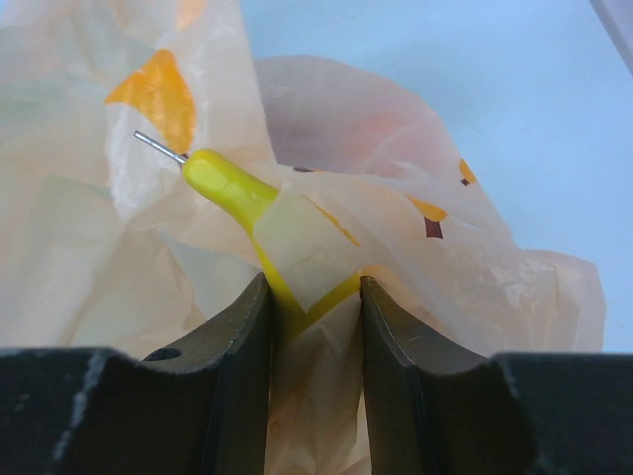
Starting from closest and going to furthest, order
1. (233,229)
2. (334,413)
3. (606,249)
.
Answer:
(334,413) → (233,229) → (606,249)

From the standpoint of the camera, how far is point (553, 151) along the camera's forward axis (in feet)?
1.158

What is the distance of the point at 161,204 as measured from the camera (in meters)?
0.164

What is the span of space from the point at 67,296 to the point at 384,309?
0.272 metres

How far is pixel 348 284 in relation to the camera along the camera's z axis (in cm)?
12.8

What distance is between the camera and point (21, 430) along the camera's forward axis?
31mm

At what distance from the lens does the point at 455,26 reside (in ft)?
1.191

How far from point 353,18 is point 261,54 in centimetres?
9.2

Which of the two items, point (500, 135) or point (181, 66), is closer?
point (181, 66)

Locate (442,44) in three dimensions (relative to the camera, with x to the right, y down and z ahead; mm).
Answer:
(111, -173, 358)

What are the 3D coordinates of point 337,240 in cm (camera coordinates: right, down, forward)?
(0.5, 0.3, 12.9)

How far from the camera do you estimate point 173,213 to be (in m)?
0.166

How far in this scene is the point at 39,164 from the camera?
11.46 inches

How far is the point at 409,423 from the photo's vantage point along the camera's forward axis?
0.209 ft

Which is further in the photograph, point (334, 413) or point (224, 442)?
point (334, 413)

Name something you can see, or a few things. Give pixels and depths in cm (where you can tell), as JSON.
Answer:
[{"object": "thin bag", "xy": [396, 148]}, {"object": "banana", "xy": [232, 187], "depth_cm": 13.0}]

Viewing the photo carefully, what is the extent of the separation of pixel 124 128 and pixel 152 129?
0.015 m

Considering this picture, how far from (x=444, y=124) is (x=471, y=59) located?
0.237ft
